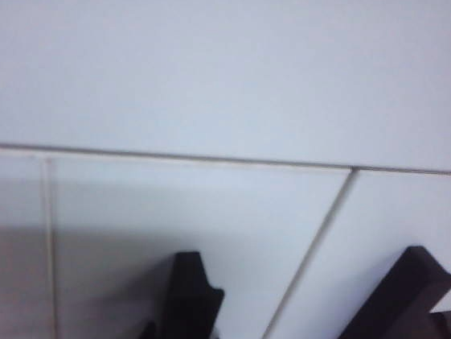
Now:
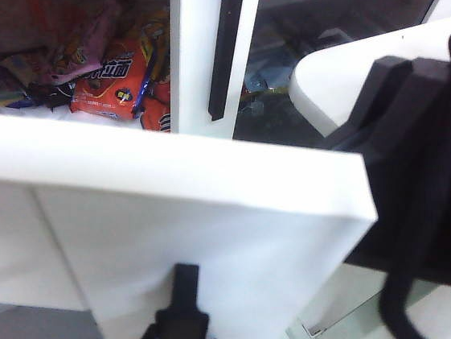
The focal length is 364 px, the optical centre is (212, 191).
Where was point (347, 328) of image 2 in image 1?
out of view
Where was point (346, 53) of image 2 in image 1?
out of view
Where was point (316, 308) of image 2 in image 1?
out of view
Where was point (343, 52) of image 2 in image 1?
out of view
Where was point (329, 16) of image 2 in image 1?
out of view
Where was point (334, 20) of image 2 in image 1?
out of view
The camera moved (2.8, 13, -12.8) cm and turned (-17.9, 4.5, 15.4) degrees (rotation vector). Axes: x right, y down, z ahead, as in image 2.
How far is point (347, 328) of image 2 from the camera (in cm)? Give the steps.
Match in image 1: out of view, so can't triangulate
Depth by eye ≈ 52.4 cm
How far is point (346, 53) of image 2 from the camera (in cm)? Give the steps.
Match in image 1: out of view, so can't triangulate
Depth by eye ≈ 31.2 cm
